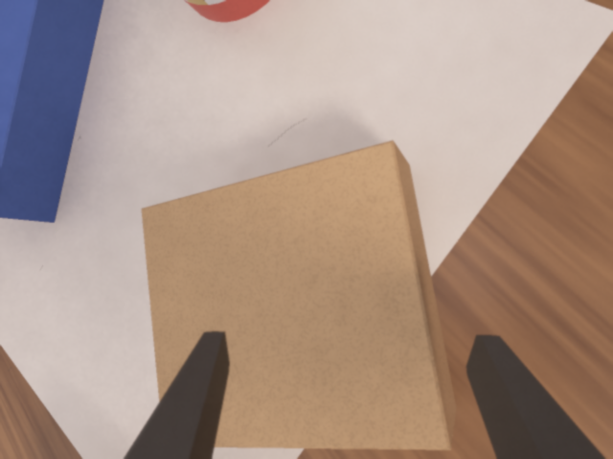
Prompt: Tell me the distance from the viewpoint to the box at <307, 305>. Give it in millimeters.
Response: approx. 133mm

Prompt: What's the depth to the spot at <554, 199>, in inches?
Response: approx. 5.6in

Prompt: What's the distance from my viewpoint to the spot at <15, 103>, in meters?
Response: approx. 0.205m

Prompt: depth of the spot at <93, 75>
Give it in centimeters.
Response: approx. 23.4cm

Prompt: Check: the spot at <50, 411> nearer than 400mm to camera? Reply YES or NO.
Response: YES

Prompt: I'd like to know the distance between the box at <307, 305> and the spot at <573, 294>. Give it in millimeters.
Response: approx. 90mm

